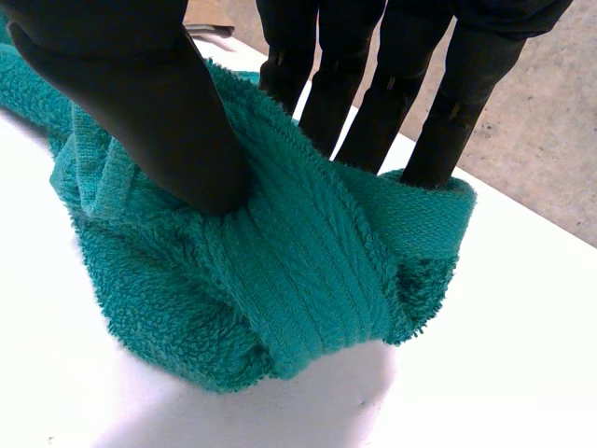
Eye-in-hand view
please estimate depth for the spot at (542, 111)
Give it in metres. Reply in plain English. The photo places the spot at (542, 111) at a depth of 0.544 m.
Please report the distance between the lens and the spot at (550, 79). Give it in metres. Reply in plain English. The estimated depth of the spot at (550, 79) from the camera is 0.530 m.
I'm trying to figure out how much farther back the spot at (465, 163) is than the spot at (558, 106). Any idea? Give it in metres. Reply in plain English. Along the optical axis, the spot at (465, 163) is offset behind the spot at (558, 106) by 0.091 m.
